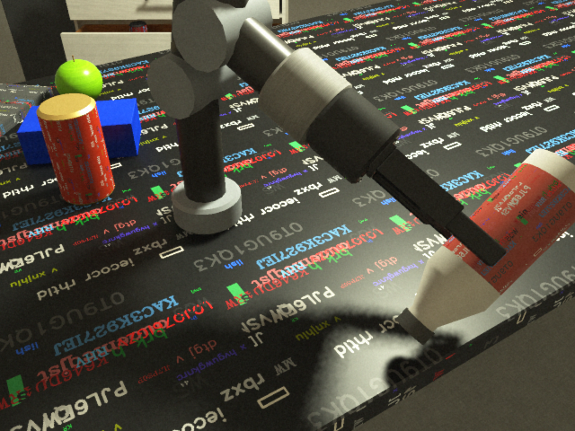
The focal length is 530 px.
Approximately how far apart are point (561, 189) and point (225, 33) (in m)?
0.282

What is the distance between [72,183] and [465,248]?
1.451 feet

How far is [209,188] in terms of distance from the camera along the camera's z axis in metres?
0.569

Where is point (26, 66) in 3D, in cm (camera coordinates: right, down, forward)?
(-114.2, -65.1, 223.0)

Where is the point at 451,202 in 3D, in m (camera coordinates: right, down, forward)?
(0.117, -0.009, 0.387)

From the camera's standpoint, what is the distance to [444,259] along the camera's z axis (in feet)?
1.391

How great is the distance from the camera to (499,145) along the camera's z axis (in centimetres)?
75.0

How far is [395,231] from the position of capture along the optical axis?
596 mm

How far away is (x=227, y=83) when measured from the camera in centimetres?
51.9

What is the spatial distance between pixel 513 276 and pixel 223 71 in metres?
0.313

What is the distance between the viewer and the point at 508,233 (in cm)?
40.6

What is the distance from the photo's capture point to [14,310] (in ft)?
1.621

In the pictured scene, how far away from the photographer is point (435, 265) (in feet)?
1.399

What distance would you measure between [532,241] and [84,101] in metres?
0.477

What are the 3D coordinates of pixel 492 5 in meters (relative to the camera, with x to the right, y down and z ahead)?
(0.484, -0.497, 1.283)

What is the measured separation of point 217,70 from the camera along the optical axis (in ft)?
1.642

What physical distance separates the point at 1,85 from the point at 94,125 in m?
0.434

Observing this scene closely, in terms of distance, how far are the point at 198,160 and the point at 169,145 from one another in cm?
22.5
